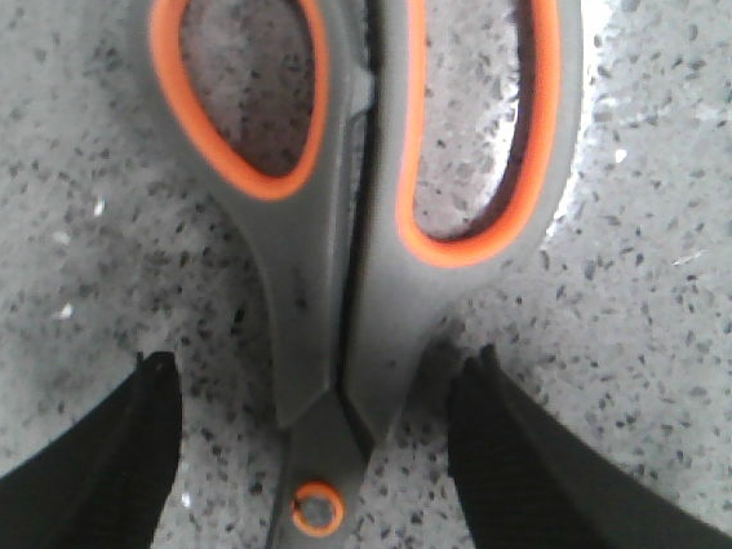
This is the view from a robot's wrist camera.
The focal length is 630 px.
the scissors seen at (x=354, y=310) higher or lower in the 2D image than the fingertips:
higher
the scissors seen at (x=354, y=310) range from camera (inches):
4.7
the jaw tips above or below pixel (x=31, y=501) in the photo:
above
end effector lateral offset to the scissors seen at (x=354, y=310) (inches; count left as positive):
-0.3
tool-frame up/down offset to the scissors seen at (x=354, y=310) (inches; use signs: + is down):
-0.6
